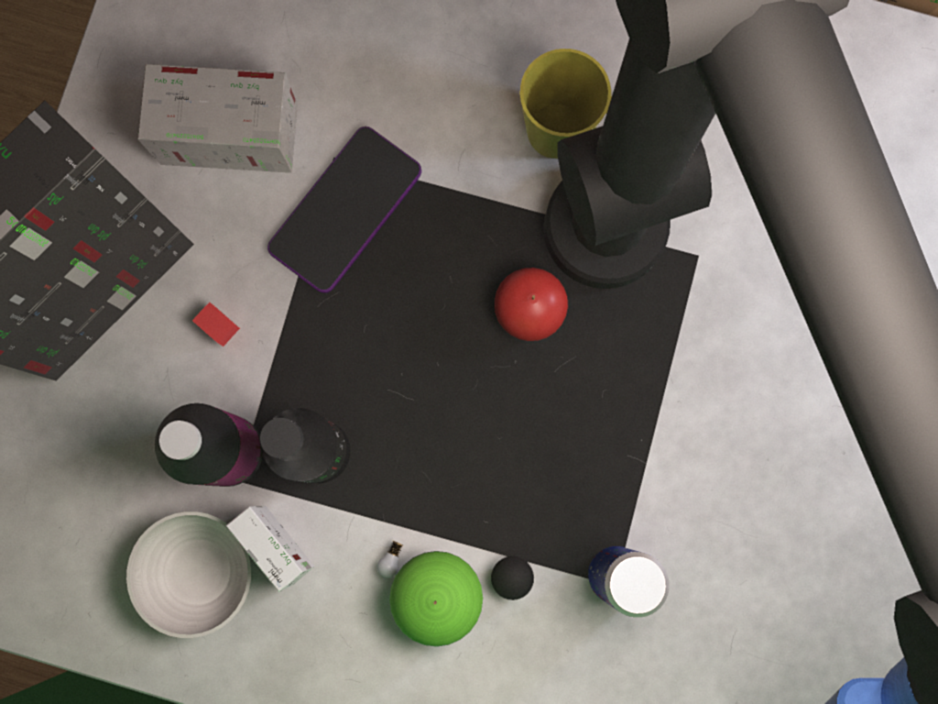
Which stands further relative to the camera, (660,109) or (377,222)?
(377,222)

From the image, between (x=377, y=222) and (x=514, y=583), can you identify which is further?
(x=377, y=222)

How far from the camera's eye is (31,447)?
1.08 m

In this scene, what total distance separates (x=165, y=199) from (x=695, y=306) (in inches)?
20.69

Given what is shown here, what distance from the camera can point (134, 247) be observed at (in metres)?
0.99

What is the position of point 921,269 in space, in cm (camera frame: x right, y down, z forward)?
(23.7, -4.3, 59.6)

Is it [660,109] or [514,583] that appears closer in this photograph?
[660,109]

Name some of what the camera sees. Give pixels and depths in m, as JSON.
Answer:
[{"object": "block", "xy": [216, 324], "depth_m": 1.071}, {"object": "phone", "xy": [344, 209], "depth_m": 1.102}]

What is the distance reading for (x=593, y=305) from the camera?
3.608ft

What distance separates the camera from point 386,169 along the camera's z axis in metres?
1.11

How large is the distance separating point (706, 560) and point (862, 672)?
175 millimetres

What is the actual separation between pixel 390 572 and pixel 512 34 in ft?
1.77

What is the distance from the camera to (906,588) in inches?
42.02

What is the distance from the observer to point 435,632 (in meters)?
0.99

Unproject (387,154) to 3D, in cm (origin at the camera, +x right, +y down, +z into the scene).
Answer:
(-8.0, -19.2, 111.0)

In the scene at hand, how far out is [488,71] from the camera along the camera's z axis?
1.13 metres

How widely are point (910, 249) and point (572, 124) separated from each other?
1.868 ft

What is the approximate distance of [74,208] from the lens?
2.788ft
